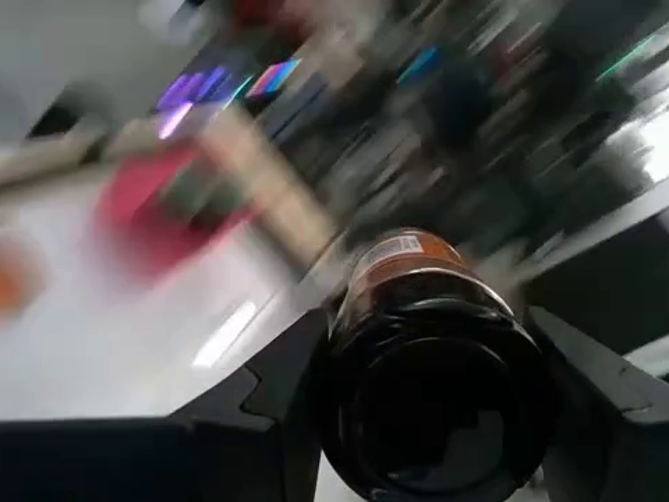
Find the depth of the black lid at <418, 363>. Use a full sentence.
Answer: The camera's distance to the black lid at <418, 363> comes out to 7.8 cm.
Find the depth of the surface at <149, 168>. Use a full sentence.
Answer: The camera's distance to the surface at <149, 168> comes out to 53.9 cm.
Find the depth of the surface at <70, 39>. Use a full sentence.
Answer: The camera's distance to the surface at <70, 39> comes out to 190.9 cm.
Find the depth of the surface at <166, 57>. Use a full sentence.
Answer: The camera's distance to the surface at <166, 57> comes out to 231.4 cm.
Find the depth of the surface at <378, 345>. Use a full sentence.
Answer: The camera's distance to the surface at <378, 345> comes out to 7.9 cm.
